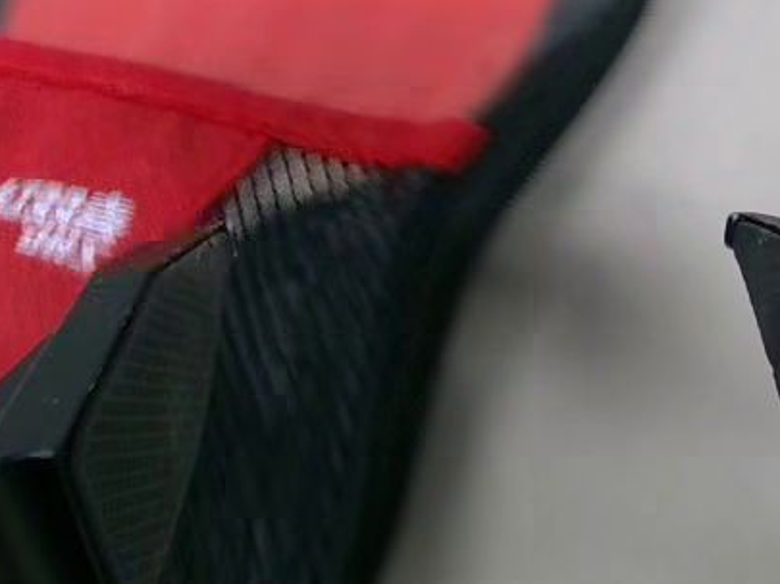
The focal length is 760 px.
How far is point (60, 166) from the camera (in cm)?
17.0
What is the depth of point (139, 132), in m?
0.171
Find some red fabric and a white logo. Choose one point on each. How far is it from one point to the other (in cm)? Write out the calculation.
Red fabric: pixel (87, 159), depth ≈ 17.0 cm
White logo: pixel (74, 226), depth ≈ 16.3 cm
Offset in the image plane ≈ 1.5 cm
Depth offset = 17.0 − 16.3 = 0.7 cm
Total distance = √(offset in the image plane² + depth offset²) = √(1.5² + 0.7²) = 1.7 cm
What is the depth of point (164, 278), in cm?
7.7
